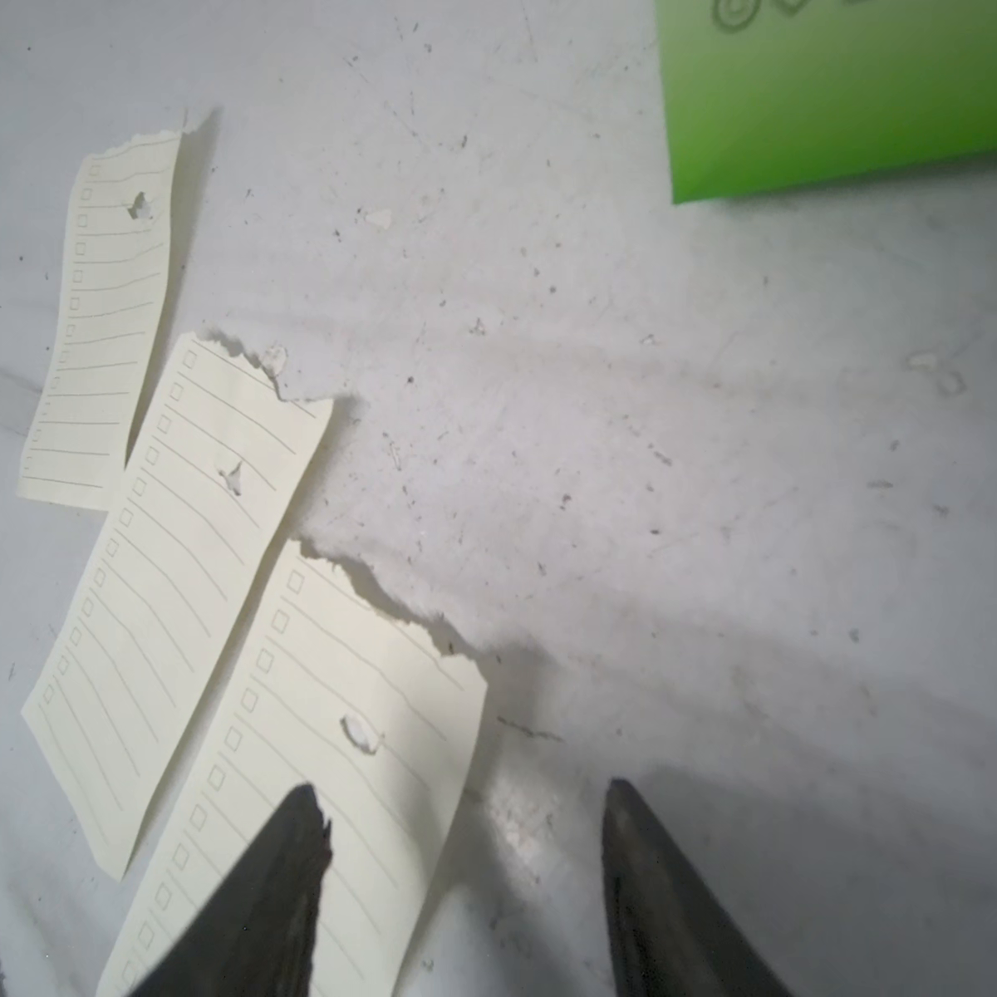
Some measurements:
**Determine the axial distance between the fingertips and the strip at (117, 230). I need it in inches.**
about 6.4 inches

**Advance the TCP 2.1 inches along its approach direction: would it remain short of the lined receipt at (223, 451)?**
yes

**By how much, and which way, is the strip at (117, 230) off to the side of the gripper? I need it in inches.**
left 5.1 inches

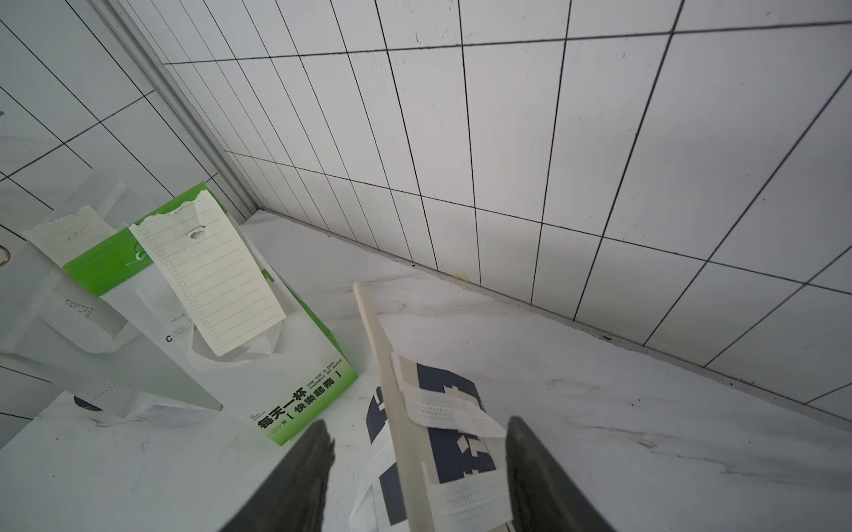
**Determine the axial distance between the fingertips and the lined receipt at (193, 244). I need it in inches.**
about 7.4 inches

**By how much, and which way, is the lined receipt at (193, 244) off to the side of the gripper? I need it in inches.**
left 8.1 inches

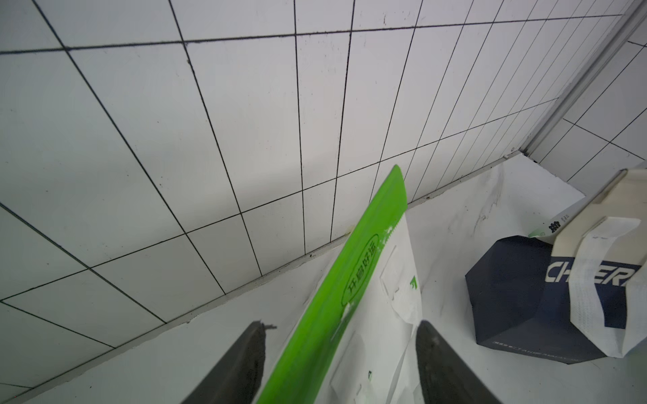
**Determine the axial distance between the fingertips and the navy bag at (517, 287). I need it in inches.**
about 5.1 inches

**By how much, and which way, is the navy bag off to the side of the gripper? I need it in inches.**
right 8.2 inches

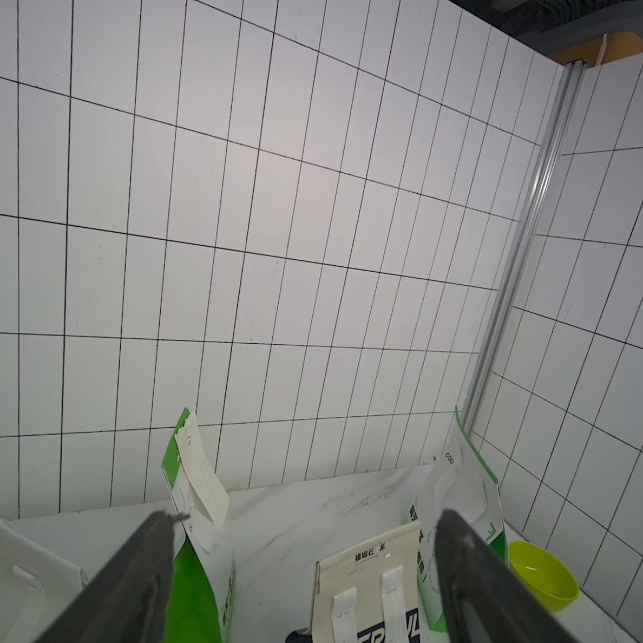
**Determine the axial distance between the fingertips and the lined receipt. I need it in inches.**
about 10.6 inches

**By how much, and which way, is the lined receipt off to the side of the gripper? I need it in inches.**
left 4.6 inches

